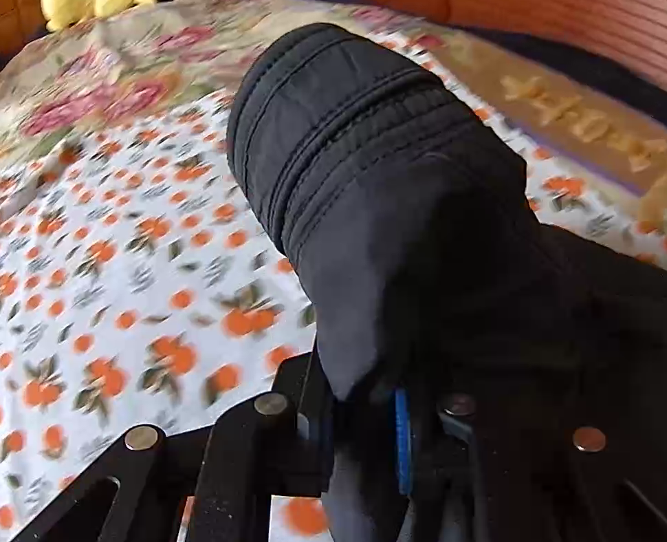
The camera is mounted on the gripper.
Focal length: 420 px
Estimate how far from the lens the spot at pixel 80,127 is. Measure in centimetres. 59.7 centimetres
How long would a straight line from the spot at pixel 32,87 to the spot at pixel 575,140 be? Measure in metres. 1.216 metres
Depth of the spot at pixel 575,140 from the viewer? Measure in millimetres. 414 millimetres
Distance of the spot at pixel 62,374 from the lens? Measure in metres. 0.291 metres
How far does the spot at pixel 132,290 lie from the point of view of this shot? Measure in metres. 0.349 metres
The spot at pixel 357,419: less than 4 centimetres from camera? nope
